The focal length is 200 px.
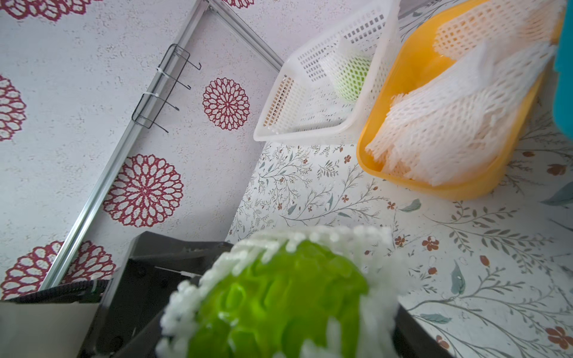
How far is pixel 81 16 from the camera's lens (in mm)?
500

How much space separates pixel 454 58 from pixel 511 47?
0.302 ft

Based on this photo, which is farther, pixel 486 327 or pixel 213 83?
pixel 213 83

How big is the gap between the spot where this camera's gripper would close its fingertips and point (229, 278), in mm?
43

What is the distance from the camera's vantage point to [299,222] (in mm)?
442

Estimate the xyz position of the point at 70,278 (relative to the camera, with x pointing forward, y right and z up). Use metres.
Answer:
(0.535, -0.573, -0.258)

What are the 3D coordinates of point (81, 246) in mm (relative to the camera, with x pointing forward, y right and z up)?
(543, -551, -180)

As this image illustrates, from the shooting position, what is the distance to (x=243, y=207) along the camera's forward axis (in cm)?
67.8

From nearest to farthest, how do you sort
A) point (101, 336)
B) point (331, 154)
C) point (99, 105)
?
point (101, 336), point (331, 154), point (99, 105)

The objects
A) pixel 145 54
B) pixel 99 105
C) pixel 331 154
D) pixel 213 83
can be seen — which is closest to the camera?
pixel 331 154

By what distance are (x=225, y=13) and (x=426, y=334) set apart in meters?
0.858

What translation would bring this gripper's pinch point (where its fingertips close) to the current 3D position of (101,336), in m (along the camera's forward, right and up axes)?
(0.027, -0.113, -0.042)

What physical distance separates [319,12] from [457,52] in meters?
0.422

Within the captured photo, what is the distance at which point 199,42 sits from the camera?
0.654 m

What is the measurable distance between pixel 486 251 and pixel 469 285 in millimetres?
38

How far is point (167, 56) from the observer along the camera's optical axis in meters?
0.593

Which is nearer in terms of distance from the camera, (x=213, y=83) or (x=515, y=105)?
(x=515, y=105)

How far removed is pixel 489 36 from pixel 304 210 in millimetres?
363

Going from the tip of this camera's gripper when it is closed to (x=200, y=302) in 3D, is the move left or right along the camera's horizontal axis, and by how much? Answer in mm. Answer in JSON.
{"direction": "left", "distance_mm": 25}

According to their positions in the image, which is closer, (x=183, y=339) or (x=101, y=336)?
(x=183, y=339)

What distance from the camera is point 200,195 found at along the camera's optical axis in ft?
2.308

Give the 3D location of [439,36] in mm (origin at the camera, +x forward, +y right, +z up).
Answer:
(296, 231, 193)

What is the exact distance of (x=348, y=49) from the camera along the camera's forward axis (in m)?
0.358

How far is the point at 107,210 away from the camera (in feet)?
1.858

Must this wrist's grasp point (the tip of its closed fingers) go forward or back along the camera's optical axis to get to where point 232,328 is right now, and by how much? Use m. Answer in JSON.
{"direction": "back", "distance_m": 0.043}

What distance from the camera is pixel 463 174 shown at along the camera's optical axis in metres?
0.199

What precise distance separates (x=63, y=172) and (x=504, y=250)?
0.848 m
